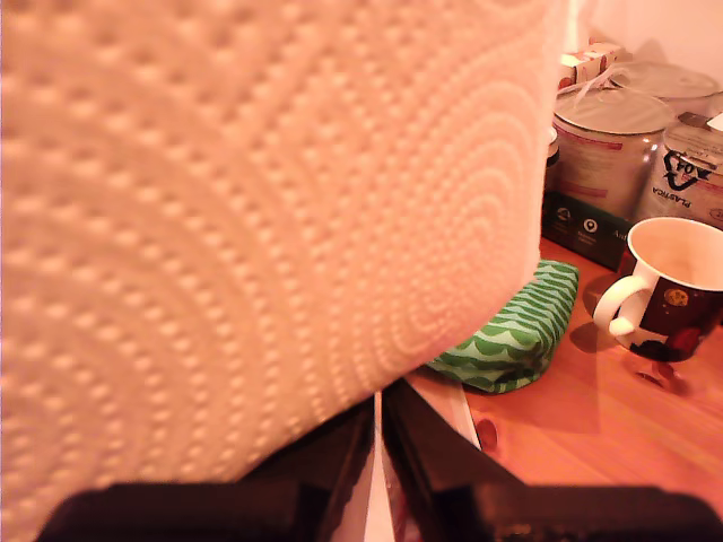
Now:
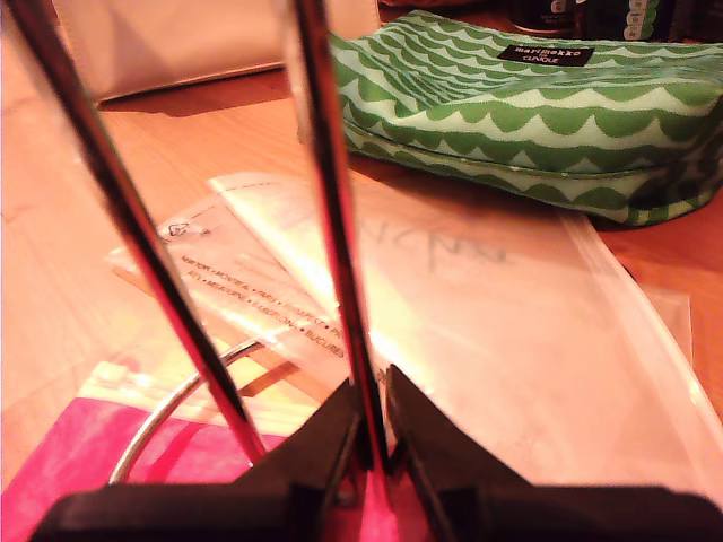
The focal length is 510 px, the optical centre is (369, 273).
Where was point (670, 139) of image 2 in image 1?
[512, 358]
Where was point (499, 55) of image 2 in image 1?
hidden
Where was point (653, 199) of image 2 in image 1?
[508, 379]
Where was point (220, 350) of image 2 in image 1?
hidden
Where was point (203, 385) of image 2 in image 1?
hidden
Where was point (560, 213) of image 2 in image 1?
[458, 380]
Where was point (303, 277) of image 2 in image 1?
hidden
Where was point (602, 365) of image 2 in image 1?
hidden
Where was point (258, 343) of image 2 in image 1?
hidden
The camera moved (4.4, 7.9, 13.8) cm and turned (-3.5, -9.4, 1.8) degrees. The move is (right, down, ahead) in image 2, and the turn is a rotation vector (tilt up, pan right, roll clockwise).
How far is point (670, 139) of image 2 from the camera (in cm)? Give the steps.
In image 1: (512, 358)
Lens distortion: small
Without the rotation = (512, 358) rotated by (3.5, 9.4, -1.8) degrees = (608, 324)
Parallax in y = 324 - 139 = 185 px
Pixels from centre = 324 - 273 = 51 px
Depth = (focal length * move down - pixels from centre * move ahead) / parallax = (510 * 7.9 - 51 * 13.8) / 185 = (4029 - 703.8) / 185 = 3325.2 / 185 = 18.0 cm
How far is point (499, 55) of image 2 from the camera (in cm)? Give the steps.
In image 1: hidden, so can't triangulate
Estimated depth: about 31.3 cm
